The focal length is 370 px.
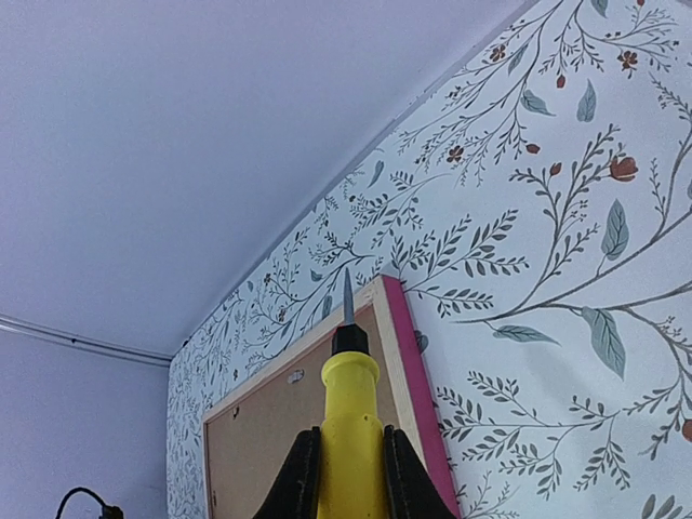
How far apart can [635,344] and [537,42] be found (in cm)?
21.2

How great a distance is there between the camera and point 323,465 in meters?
0.07

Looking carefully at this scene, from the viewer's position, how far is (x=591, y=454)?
130 millimetres

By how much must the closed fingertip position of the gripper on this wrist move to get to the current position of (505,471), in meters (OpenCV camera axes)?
(0.083, 0.062, 0.069)

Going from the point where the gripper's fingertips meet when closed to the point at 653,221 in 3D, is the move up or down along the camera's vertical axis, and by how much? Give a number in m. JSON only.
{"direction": "up", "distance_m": 0.070}

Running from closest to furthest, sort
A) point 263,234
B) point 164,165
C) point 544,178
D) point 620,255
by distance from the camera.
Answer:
point 620,255 → point 544,178 → point 164,165 → point 263,234

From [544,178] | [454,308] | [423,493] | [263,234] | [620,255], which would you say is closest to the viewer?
[423,493]

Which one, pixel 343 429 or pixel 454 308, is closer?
pixel 343 429

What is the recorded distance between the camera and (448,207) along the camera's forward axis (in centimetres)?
25.2

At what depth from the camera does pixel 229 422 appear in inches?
17.03

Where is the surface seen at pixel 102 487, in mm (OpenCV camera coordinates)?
(-607, 567, 647)

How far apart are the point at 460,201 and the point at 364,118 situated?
6.09 inches

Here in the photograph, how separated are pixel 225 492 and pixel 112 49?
52.0 centimetres

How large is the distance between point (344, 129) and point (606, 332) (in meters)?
0.30

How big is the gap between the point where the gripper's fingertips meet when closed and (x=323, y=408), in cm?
20.2

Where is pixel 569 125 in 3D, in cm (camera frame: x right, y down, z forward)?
(13.2, -7.9, 18.4)

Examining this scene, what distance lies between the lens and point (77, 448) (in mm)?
657

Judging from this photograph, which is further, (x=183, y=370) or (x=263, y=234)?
(x=183, y=370)

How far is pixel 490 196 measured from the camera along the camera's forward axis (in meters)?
0.22

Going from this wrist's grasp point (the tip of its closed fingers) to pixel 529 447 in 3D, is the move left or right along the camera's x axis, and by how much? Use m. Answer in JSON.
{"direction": "right", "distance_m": 0.092}

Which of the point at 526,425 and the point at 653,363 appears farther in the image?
the point at 526,425

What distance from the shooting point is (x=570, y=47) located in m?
0.19

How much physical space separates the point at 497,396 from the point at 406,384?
0.188 ft

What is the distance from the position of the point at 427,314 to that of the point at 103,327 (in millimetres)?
812

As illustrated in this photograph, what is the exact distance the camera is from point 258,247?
50.9cm

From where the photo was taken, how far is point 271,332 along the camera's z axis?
420 mm

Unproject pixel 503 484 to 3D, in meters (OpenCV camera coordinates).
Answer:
(0.084, 0.122, 0.160)
